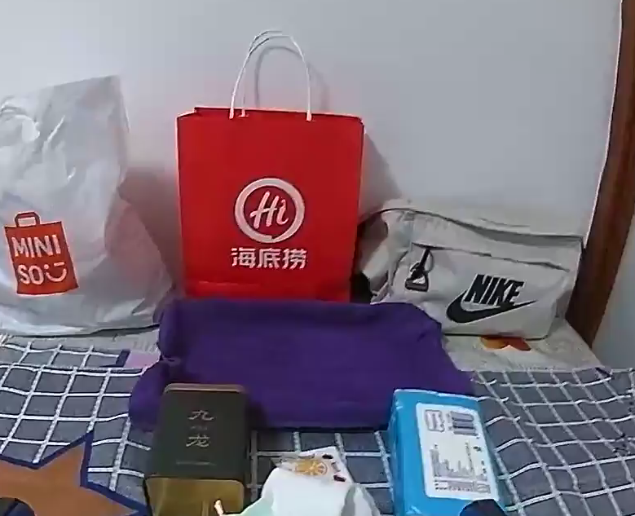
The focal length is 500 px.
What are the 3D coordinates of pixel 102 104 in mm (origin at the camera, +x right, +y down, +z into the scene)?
(-224, -176, 494)

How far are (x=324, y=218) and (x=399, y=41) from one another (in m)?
0.301

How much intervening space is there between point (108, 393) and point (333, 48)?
0.548 meters

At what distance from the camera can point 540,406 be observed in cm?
57.0

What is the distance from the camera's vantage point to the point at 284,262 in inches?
25.87

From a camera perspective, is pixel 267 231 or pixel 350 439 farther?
pixel 267 231

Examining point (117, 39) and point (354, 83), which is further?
point (354, 83)

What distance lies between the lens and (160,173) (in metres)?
0.707

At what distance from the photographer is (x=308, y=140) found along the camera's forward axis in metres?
0.604

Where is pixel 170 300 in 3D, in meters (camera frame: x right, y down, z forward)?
(-0.189, 0.052, 0.628)

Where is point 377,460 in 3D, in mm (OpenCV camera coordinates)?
(61, 193, 456)

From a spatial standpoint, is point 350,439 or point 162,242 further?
point 162,242

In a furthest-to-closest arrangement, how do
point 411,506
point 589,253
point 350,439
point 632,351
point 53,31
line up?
point 589,253, point 632,351, point 53,31, point 350,439, point 411,506

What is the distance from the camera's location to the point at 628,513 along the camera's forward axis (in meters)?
0.406

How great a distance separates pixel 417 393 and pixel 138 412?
274mm

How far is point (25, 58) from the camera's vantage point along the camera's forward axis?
60.3cm

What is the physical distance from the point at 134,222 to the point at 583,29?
0.780 meters

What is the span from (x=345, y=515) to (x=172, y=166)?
55.4cm

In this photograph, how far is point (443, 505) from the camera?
0.344 metres

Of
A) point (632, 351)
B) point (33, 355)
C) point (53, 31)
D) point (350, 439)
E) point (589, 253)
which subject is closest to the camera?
point (350, 439)

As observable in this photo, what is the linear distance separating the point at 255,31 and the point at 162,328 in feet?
1.398

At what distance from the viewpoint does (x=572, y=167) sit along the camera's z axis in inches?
31.55

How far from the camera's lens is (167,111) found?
675 mm
